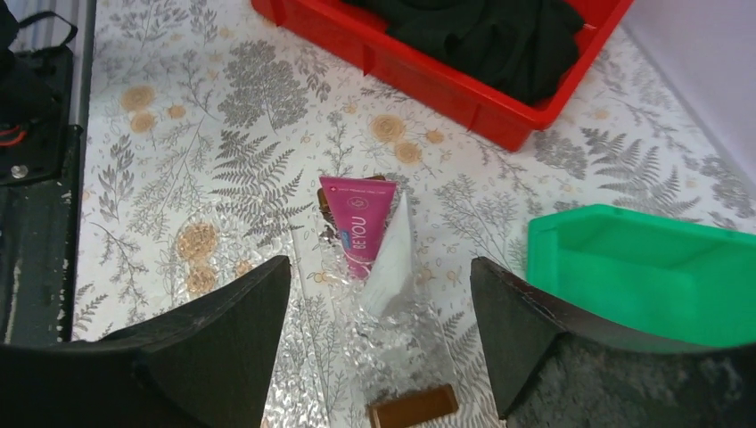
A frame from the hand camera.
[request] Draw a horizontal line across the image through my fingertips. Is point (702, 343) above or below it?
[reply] below
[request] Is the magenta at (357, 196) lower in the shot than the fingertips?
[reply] no
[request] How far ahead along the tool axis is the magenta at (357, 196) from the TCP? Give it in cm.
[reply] 8.3
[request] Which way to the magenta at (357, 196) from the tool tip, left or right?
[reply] left
